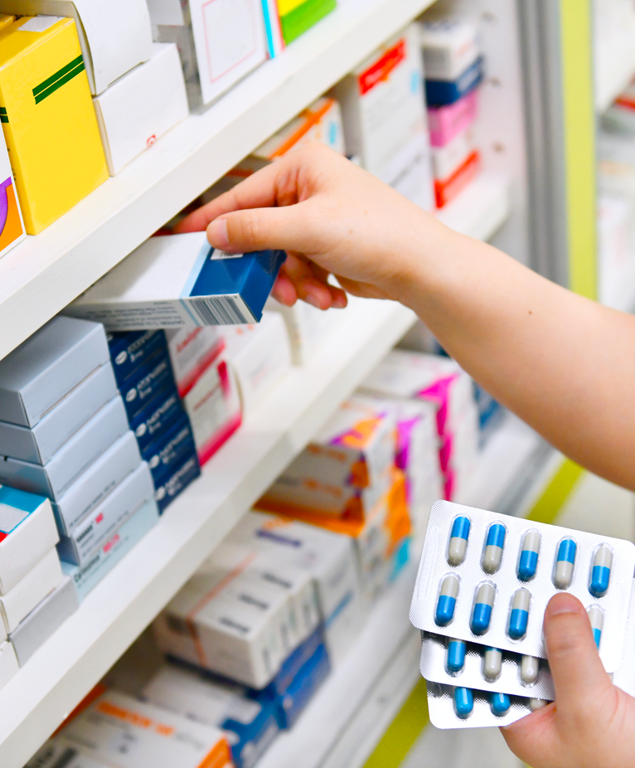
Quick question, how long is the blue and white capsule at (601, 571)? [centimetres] Probably 2.0 cm.
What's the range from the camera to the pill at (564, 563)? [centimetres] 52.4 cm or so.
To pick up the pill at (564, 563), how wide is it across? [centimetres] 0.7 cm wide.
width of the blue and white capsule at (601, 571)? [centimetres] I'd say 0.7 cm.
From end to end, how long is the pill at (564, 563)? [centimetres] Roughly 2.0 cm.
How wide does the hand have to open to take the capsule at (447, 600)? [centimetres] Somewhere near 0.7 cm.
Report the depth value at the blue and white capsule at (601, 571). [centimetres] That's 52.0 cm.
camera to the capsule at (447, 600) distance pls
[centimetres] Estimated at 52.3 cm.
